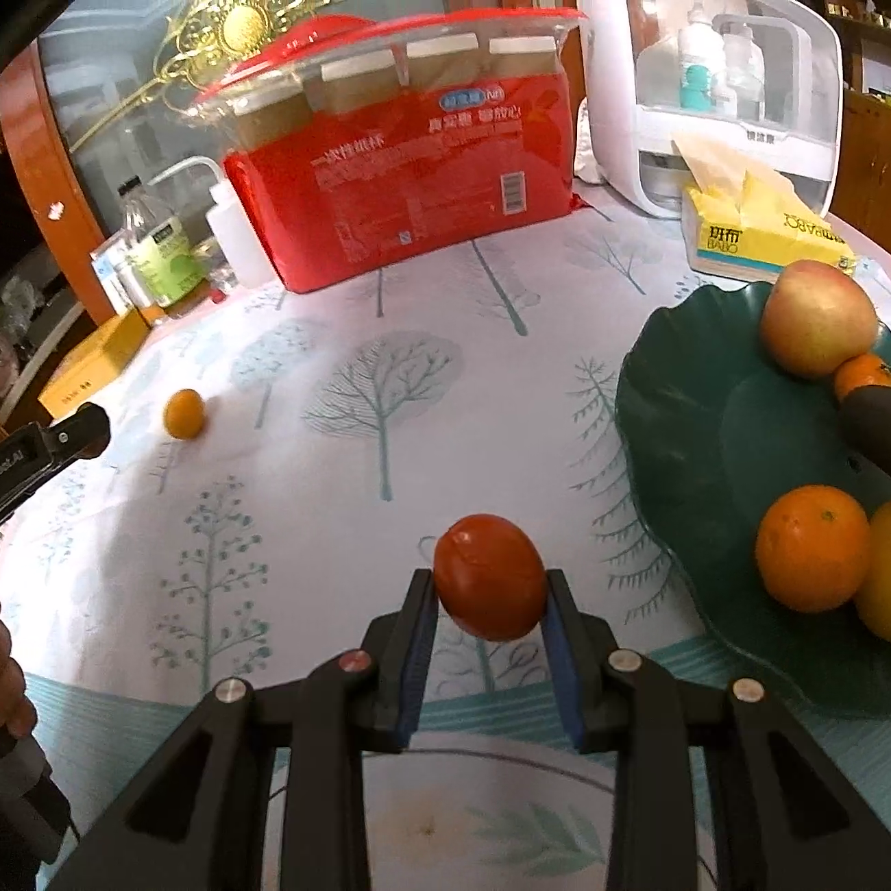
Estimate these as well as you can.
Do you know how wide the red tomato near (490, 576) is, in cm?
~2.8 centimetres.

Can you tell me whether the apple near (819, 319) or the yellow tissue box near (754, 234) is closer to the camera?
The apple.

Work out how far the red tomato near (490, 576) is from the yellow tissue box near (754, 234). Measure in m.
~0.294 metres.

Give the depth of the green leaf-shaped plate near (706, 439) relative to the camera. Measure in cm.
~16.9 centimetres.

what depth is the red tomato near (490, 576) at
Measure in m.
~0.099 metres.

